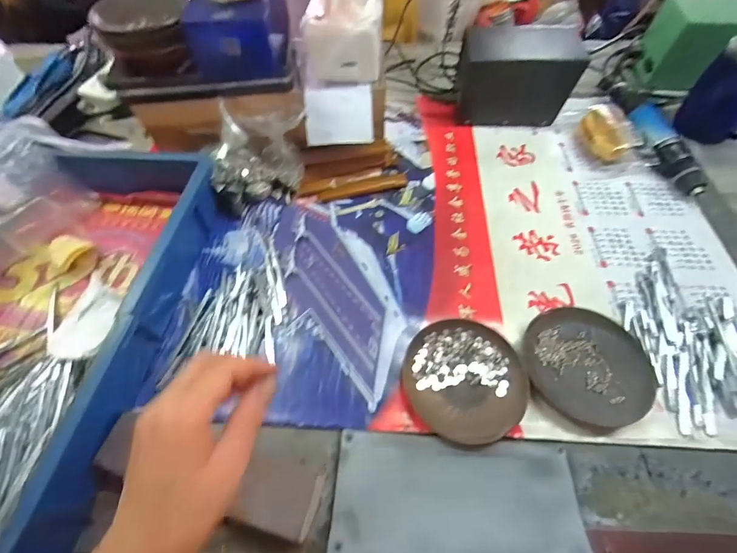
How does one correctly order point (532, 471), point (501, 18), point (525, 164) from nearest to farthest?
point (532, 471), point (525, 164), point (501, 18)

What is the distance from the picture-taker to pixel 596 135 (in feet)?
1.624

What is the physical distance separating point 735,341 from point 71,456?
0.603 metres

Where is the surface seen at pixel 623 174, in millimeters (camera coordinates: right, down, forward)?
(363, -146, 491)

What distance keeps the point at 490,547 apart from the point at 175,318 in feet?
1.208

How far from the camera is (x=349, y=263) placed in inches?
16.59

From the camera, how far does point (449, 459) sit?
29.2 cm

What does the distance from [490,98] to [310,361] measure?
0.463 metres

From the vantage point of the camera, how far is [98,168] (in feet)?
1.561

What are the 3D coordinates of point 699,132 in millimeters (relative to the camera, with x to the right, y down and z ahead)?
(521, -226, 543)

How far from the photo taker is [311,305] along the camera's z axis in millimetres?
392

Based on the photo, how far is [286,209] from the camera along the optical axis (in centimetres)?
47.3

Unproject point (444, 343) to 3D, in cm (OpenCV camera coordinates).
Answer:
(7.8, 6.8, 35.0)

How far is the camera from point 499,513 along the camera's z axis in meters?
0.272

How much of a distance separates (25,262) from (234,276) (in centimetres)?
26.8

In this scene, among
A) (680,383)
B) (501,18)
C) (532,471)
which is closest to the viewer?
(532,471)

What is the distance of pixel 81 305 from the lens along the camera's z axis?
37.6 cm

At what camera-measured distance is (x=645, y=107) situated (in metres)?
0.513

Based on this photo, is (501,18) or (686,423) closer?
(686,423)

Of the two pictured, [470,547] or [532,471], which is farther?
[532,471]

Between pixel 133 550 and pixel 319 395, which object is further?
pixel 319 395

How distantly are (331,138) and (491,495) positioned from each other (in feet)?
1.375

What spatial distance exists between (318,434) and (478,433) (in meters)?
0.145
